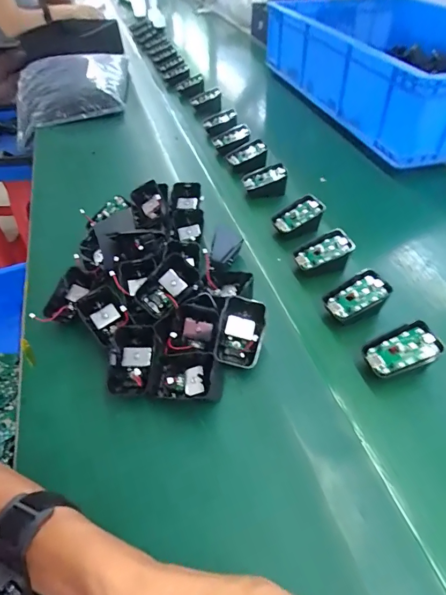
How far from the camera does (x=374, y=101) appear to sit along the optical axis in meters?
0.76

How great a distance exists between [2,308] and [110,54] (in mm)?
750

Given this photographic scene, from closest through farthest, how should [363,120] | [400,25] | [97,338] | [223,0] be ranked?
[97,338] → [363,120] → [400,25] → [223,0]

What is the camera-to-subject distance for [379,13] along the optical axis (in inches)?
43.14

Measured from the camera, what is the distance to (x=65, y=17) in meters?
1.39

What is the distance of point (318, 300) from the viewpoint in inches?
18.47

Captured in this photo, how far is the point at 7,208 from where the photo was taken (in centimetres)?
166.6

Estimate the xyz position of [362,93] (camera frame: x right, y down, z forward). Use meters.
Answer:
(0.274, -0.403, 0.753)

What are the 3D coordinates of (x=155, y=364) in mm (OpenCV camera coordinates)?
(-66, 66, 376)

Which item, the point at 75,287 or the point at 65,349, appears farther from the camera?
the point at 75,287

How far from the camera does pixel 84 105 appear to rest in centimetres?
84.7

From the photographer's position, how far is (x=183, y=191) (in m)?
0.57

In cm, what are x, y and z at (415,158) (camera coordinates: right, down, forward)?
(32.3, -23.3, 64.0)

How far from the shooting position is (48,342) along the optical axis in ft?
1.39

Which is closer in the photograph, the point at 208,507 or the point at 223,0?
the point at 208,507

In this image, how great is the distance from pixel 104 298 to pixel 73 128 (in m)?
0.63

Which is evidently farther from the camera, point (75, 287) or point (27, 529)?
point (75, 287)

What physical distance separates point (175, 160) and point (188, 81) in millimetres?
302

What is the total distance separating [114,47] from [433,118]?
892 mm

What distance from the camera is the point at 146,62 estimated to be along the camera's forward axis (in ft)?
4.03

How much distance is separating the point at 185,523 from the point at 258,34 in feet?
5.02

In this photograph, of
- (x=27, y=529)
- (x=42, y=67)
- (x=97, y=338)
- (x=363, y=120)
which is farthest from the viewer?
(x=42, y=67)

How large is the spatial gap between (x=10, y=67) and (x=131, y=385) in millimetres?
1824
